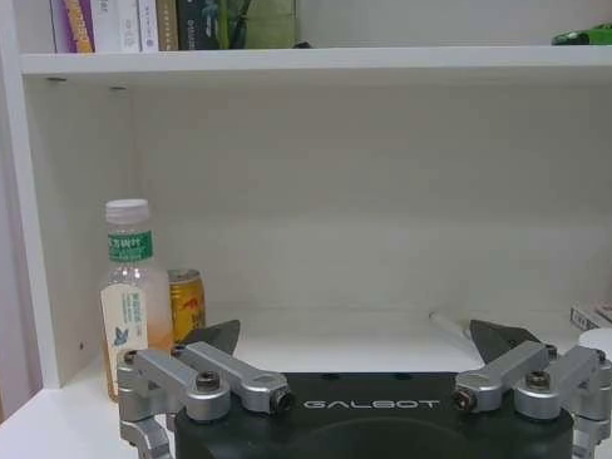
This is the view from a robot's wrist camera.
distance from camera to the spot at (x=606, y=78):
54 centimeters.
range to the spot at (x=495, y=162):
68 centimeters.
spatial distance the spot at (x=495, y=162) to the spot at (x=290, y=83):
31 centimeters.
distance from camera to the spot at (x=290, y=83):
61 centimeters.
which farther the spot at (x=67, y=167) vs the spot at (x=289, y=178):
The spot at (x=289, y=178).
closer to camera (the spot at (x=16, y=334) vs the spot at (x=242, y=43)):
The spot at (x=242, y=43).
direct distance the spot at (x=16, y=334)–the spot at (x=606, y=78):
91 centimeters.
